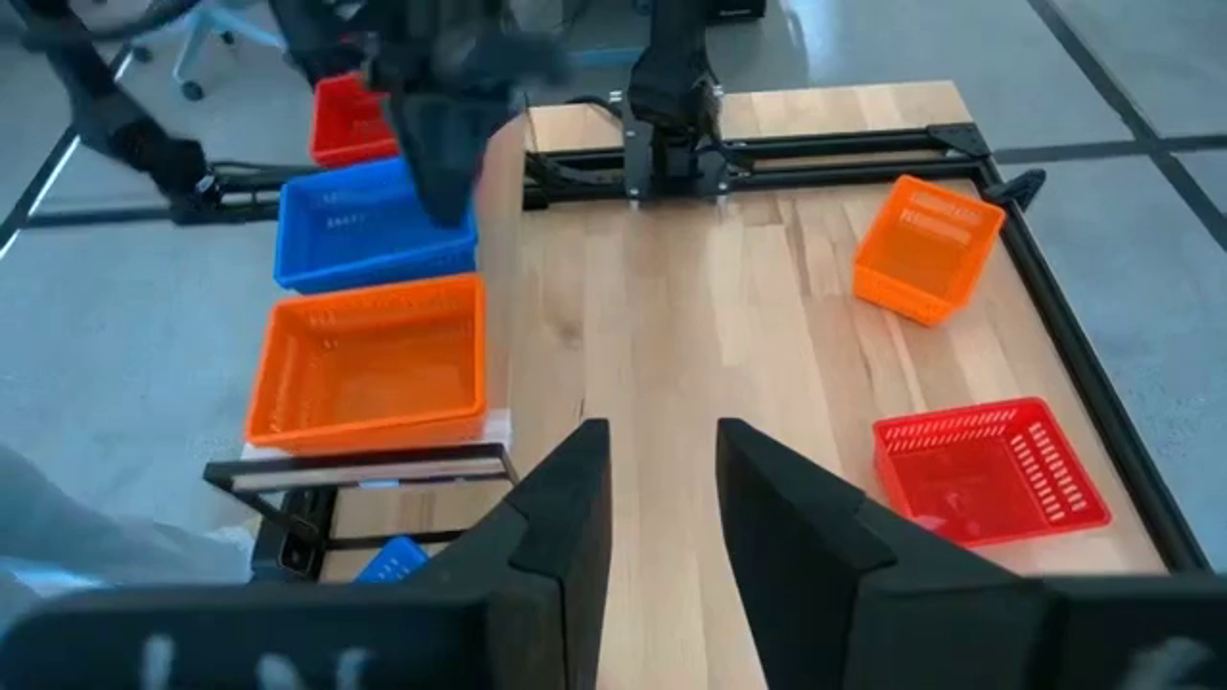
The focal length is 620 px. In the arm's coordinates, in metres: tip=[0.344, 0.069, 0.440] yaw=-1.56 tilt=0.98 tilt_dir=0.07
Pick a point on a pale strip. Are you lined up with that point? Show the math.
Pale strip: pixel (495, 426)
Spot straight below the gripper: below the picture
Offset right in the picture ≈ -0.120 m
Offset up in the picture ≈ 0.159 m
Picture right, in the arm's axes = (cos(yaw), sin(yaw)) = (cos(-1.56), sin(-1.56)) = (0.011, -1.000)
Picture up, in the arm's axes = (-sin(yaw), cos(yaw)) = (1.000, 0.011)
Move = offset right × picture right + offset up × picture up = -0.120 × (0.011, -1.000) + 0.159 × (1.000, 0.011) = (0.158, 0.122) m
Goal = tip + move = (0.344, 0.069) + (0.158, 0.122) = (0.502, 0.191) m
Distance to move = √(0.158² + 0.122²) = 0.200 m
Lined up (within 0.02 m)? 0.200 ≥ 0.02, so no
